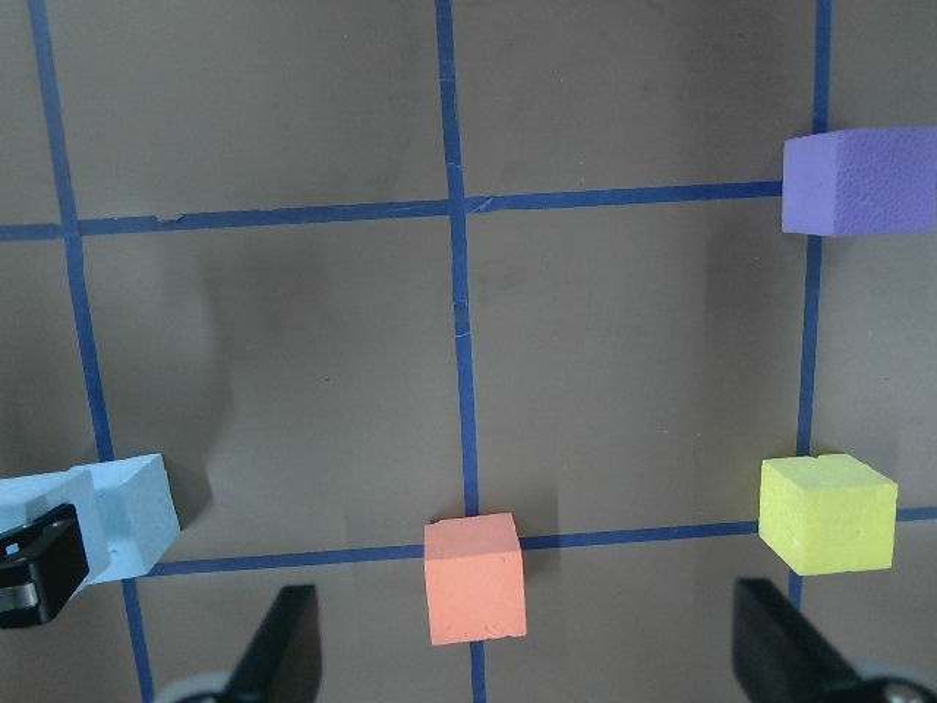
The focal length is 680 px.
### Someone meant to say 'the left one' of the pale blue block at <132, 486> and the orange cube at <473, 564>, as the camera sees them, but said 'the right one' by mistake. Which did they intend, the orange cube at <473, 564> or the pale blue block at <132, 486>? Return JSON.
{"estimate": "the pale blue block"}

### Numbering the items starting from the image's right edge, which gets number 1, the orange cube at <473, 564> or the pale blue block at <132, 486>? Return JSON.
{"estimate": "the orange cube"}

